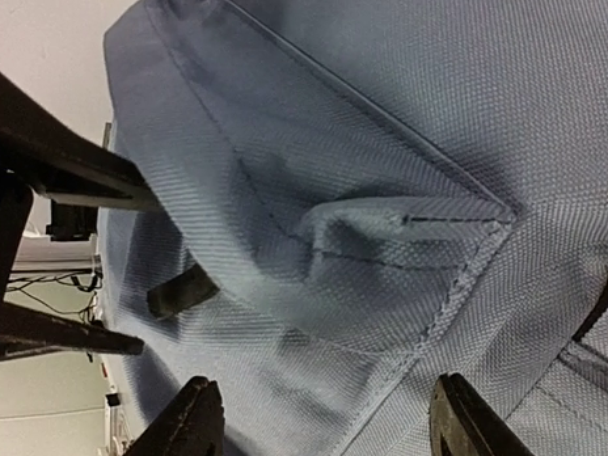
[INFO] tool tip to the bag fabric near (x=451, y=88) along axis: 3.6 centimetres
[INFO] gripper line-up move for the bag fabric near (x=451, y=88): right by 2.6 centimetres, up by 6.0 centimetres
